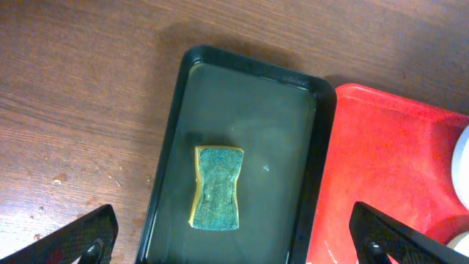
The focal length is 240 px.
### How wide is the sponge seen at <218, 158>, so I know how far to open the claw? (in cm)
roughly 4.5 cm

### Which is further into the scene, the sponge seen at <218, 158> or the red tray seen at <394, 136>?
the red tray

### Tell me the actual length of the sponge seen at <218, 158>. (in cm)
roughly 9.5 cm

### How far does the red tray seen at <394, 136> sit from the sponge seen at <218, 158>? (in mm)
roughly 264 mm

